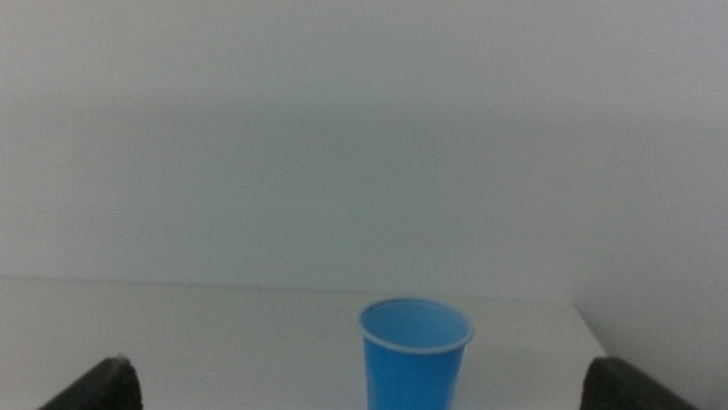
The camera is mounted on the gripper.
The z-distance from the camera to the surface at [89, 144] is 61.7cm.
Measured from the camera, the surface at [167, 308] is 61.9cm away.
The camera sees the surface at [456, 229] at a depth of 65.2cm.
The depth of the surface at [35, 142] is 61.5cm.
